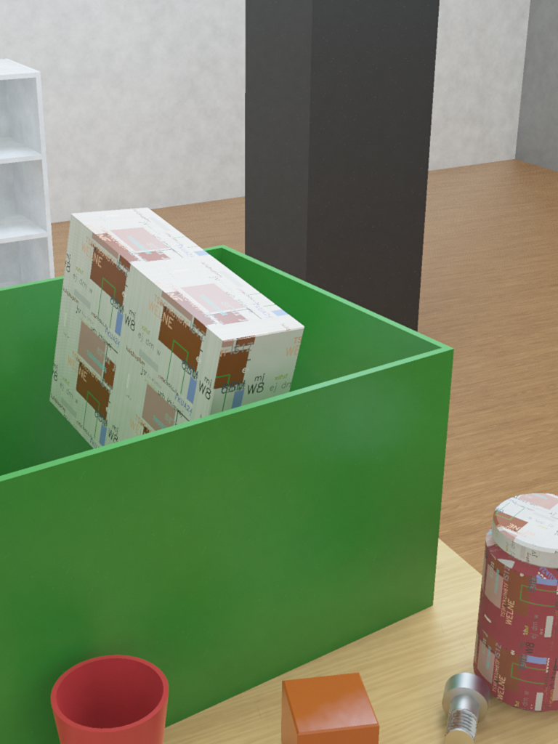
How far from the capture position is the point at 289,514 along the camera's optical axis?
75.8 cm

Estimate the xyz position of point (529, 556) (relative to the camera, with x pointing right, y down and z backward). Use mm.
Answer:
(163, 120, -729)

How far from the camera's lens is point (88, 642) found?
0.691 metres

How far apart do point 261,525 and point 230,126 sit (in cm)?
416.0

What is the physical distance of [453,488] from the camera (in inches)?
100.28

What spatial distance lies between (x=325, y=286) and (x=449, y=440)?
0.493 meters

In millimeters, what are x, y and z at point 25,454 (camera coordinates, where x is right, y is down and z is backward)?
(-219, 71, -966)

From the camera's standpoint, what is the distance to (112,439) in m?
0.851

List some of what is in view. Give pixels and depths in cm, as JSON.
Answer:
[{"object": "bolt", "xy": [464, 707], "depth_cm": 74.2}]

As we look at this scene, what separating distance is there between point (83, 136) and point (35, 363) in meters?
3.642

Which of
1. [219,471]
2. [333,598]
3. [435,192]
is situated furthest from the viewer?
[435,192]

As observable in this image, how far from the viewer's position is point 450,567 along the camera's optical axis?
0.939 metres

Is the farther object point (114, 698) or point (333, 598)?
point (333, 598)

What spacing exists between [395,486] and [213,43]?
4.030 m

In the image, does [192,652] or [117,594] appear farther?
[192,652]

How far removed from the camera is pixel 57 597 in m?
0.666

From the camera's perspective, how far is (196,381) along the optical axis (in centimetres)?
74.6

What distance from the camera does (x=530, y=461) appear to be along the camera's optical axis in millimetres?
2674
